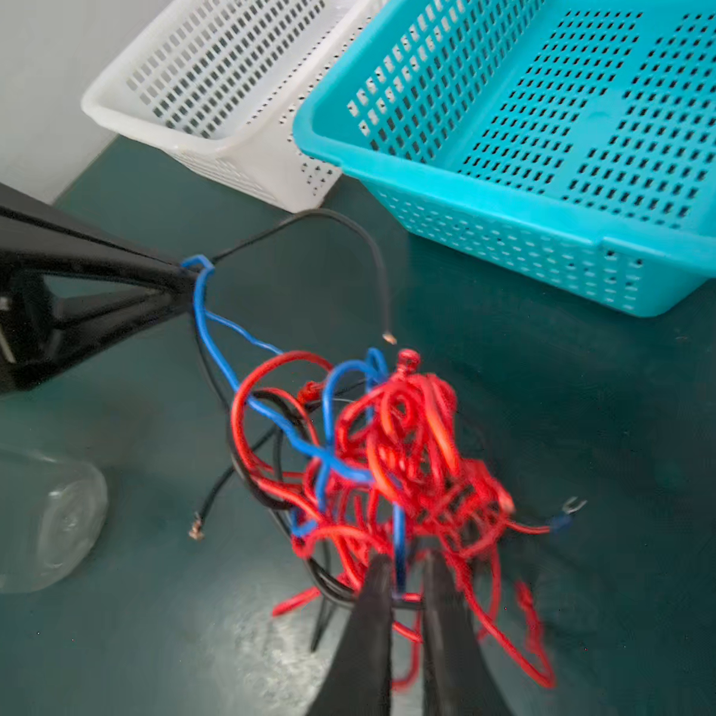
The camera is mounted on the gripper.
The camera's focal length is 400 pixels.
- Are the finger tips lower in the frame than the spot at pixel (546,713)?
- No.
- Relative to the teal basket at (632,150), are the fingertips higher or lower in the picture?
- In the picture, the fingertips appear lower than the teal basket at (632,150).
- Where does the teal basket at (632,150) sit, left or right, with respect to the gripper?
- Right, as far as I can tell.
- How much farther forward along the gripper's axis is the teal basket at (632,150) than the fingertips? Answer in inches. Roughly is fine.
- Estimated 10 in.
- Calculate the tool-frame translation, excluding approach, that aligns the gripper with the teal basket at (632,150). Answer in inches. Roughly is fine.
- It's 6 in to the right and 3 in up in the gripper's frame.
